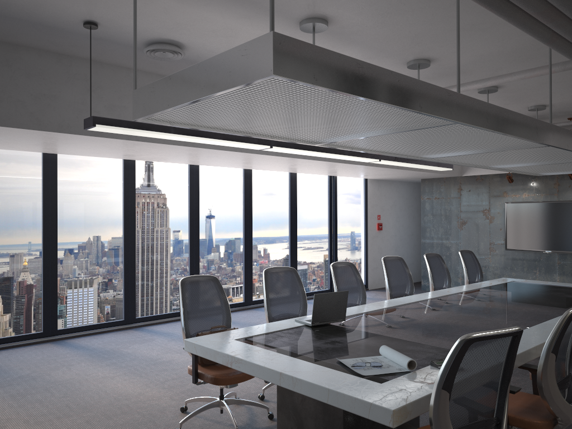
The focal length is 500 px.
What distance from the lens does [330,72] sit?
95.1 inches

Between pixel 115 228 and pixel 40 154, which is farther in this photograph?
pixel 115 228

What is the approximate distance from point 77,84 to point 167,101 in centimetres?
284

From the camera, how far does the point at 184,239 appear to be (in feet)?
27.0

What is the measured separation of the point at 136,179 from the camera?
25.2 ft

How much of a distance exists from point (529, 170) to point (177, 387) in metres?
5.38

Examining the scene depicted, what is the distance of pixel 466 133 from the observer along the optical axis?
3.81 meters

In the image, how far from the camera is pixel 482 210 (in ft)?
33.7

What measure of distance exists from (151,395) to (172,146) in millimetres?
2850

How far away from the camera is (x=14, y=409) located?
171 inches

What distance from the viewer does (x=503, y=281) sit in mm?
6998

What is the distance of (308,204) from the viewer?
10.2 meters

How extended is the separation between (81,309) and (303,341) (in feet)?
15.1

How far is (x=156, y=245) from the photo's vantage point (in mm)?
7883

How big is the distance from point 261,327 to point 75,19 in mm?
3035

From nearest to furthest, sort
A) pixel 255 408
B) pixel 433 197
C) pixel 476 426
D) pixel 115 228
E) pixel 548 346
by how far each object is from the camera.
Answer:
pixel 476 426 → pixel 548 346 → pixel 255 408 → pixel 115 228 → pixel 433 197

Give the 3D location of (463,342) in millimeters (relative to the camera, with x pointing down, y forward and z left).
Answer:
(565, 2191, -785)

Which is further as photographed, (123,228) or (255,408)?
(123,228)

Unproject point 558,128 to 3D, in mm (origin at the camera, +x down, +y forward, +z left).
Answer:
(-774, 4471, -2458)

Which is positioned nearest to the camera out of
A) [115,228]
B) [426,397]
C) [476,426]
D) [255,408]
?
[476,426]

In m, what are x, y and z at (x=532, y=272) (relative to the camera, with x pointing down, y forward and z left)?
(1.12, 9.53, -4.74)

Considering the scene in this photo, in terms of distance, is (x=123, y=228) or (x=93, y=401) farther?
(x=123, y=228)

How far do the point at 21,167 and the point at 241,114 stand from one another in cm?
476
